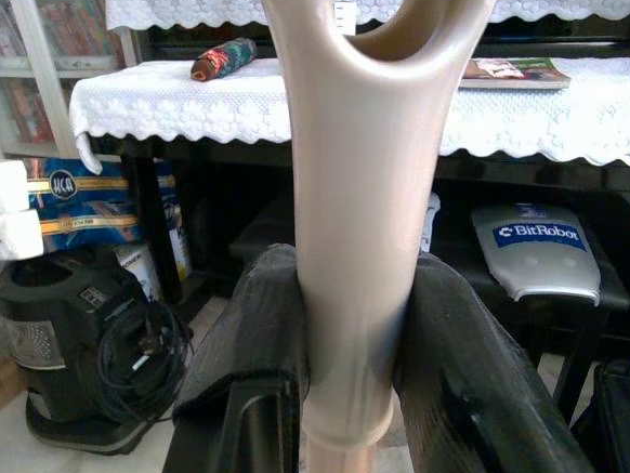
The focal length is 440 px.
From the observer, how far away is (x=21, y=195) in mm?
817

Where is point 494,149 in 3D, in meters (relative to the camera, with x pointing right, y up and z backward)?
(0.269, 0.130, -0.657)

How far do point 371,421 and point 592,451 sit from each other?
820mm

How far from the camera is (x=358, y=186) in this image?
0.06 metres

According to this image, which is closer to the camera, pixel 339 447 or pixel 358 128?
pixel 358 128

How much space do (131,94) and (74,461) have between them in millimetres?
750

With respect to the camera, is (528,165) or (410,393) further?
(528,165)

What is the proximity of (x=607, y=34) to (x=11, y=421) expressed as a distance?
1.46m

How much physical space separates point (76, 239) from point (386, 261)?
0.99 m

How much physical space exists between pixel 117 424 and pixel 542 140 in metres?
0.92

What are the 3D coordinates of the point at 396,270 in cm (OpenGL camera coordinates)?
(1.3, -0.5, -7.1)

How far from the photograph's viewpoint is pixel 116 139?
86.5 cm

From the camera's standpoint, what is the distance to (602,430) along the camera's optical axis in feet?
2.35

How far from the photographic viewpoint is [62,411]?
0.89 metres

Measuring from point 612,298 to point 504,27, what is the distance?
530 millimetres

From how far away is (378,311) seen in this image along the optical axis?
0.07 meters

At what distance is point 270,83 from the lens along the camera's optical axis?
0.75 meters

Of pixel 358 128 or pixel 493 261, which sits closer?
pixel 358 128

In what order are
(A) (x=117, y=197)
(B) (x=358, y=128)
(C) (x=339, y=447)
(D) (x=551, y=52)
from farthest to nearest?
(A) (x=117, y=197) → (D) (x=551, y=52) → (C) (x=339, y=447) → (B) (x=358, y=128)

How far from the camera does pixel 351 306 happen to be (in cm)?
7.4

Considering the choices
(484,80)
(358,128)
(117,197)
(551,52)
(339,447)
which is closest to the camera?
(358,128)

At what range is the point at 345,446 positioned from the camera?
0.10m

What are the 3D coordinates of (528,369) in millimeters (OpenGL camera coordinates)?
(30, -18, -61)
